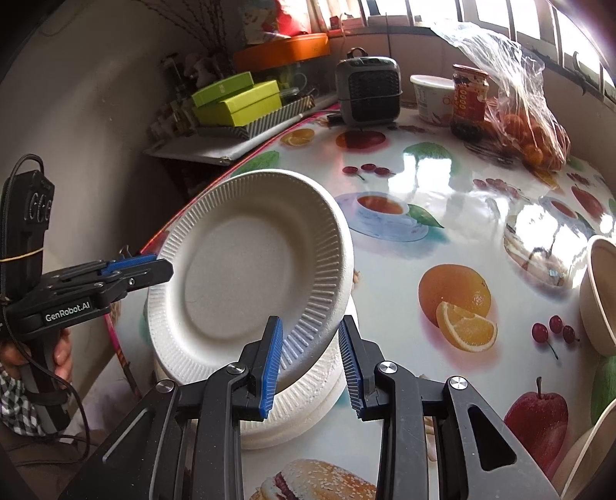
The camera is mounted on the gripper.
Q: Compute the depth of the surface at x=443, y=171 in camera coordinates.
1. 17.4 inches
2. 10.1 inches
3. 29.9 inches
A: 2. 10.1 inches
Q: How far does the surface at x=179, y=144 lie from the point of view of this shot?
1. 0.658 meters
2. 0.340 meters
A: 1. 0.658 meters
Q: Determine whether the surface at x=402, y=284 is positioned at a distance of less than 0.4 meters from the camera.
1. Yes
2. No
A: 1. Yes
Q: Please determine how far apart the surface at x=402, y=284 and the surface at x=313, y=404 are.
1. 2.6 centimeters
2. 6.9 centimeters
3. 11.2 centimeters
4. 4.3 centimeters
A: 3. 11.2 centimeters
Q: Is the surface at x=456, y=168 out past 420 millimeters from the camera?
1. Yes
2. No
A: 2. No
